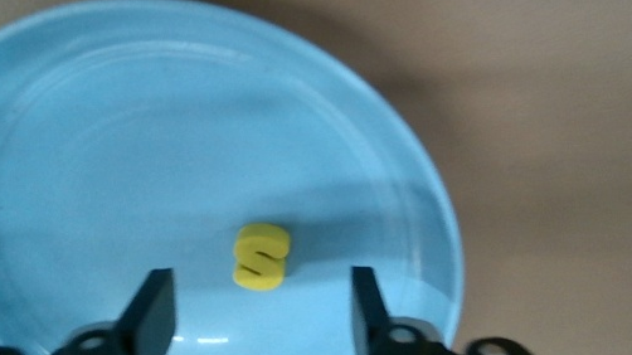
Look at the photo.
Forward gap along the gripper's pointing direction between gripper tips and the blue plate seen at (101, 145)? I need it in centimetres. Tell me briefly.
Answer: Estimated 1.1 cm.
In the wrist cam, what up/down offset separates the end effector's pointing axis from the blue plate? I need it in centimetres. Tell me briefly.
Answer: Shift 4.8 cm up to line up.
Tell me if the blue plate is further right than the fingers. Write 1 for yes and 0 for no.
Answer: 0
